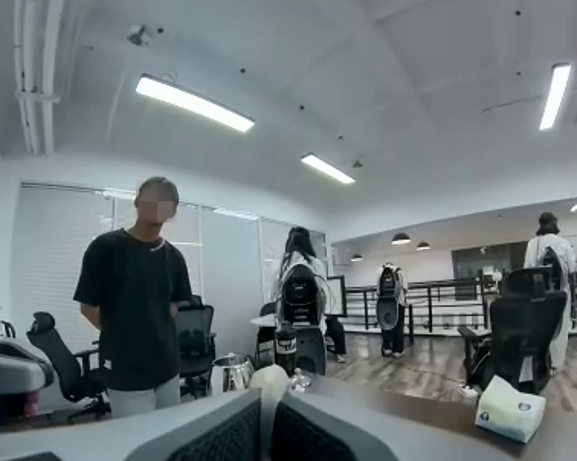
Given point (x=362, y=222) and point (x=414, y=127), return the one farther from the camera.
point (x=362, y=222)
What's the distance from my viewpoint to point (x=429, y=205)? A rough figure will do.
4.1 m
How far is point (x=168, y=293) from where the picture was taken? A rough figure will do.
0.9 m
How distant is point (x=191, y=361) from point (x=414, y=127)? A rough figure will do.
4.8 m
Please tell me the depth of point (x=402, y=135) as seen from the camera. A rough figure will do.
3.9 m
